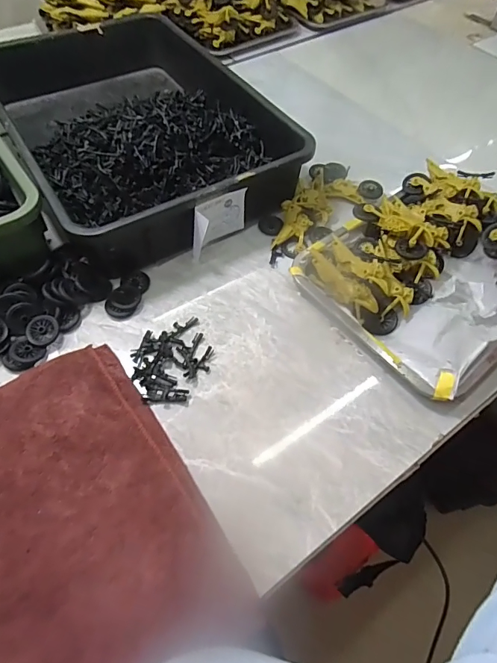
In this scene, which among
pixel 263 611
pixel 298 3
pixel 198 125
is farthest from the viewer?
pixel 298 3

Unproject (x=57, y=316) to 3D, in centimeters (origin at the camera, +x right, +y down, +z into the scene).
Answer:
(-23.2, -1.7, 50.0)

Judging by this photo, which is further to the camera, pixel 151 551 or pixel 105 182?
pixel 105 182

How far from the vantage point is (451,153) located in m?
0.744

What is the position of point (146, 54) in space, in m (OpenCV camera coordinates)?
(-0.209, -0.569, 0.845)

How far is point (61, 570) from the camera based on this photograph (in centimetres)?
36.5

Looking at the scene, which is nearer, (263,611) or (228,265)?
(263,611)

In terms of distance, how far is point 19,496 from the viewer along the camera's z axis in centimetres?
39.8

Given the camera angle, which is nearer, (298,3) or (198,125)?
(198,125)

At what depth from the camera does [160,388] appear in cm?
46.7

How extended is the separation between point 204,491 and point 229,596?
91 millimetres

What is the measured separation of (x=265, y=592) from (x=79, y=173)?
1.886 feet

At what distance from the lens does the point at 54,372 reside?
1.543ft

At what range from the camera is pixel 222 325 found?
0.525 m

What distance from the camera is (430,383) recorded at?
0.470 m

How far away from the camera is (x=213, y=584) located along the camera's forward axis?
369 mm

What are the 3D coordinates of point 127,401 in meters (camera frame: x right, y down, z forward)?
(-0.133, 0.077, 0.457)

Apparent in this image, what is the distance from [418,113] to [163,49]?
523mm

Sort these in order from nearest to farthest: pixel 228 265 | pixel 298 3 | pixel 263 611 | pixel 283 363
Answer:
pixel 263 611
pixel 283 363
pixel 228 265
pixel 298 3

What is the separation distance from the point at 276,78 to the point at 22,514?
2.926 feet

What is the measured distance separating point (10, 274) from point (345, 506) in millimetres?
480

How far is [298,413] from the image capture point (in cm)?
47.1

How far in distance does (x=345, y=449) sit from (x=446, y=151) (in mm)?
592
